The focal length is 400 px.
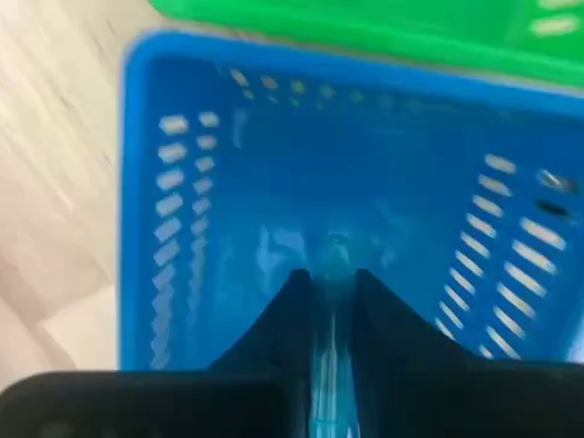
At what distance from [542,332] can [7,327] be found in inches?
7.86

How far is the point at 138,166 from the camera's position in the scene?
8.5 centimetres

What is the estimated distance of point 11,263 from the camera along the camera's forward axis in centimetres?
15.7

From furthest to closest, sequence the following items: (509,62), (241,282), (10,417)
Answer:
(241,282) > (509,62) > (10,417)

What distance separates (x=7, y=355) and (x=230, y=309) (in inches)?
4.13

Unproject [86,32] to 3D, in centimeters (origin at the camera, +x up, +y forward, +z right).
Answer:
(6.2, 12.9, -6.8)

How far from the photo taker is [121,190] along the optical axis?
86mm

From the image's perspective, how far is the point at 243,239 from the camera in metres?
0.149

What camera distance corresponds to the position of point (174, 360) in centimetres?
13.1

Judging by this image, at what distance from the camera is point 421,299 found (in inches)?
6.17

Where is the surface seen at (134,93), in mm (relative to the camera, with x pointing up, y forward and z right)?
(26, 79, -32)

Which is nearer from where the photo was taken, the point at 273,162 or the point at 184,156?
the point at 184,156

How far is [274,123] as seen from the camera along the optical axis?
0.135 metres

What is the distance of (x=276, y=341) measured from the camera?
0.216ft

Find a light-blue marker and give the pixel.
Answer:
[329, 347]

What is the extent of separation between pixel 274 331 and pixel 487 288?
8.8cm

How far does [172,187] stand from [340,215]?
0.217 ft
